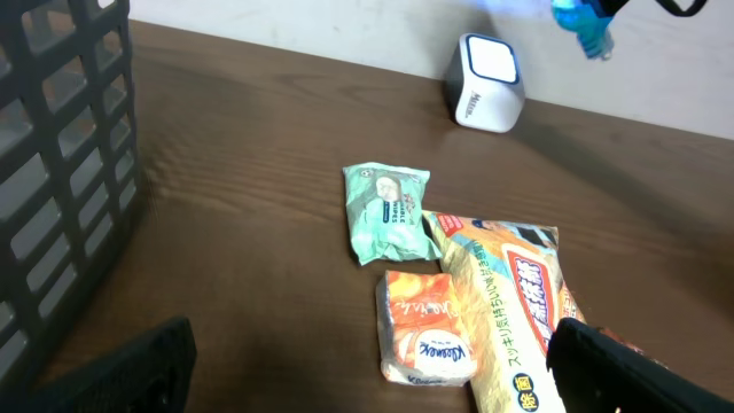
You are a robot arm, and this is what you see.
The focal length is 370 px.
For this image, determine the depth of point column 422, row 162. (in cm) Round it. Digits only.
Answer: 41
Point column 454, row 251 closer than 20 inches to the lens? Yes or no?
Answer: Yes.
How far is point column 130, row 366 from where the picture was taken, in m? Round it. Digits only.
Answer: 0.07
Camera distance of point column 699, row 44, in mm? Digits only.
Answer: 585
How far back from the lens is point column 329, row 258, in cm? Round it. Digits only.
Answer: 29
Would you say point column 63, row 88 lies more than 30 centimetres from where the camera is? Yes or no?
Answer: No.
